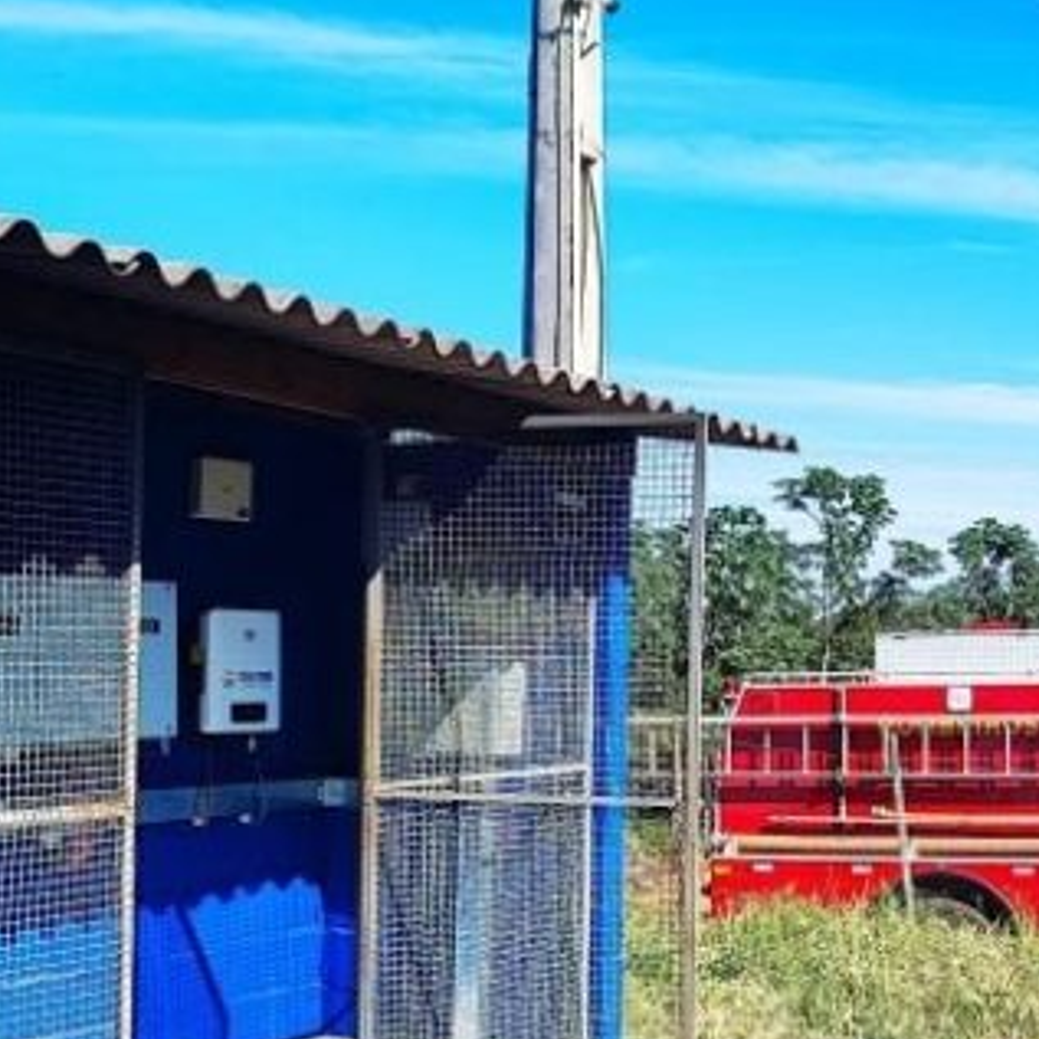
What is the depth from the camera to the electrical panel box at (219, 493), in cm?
737.5
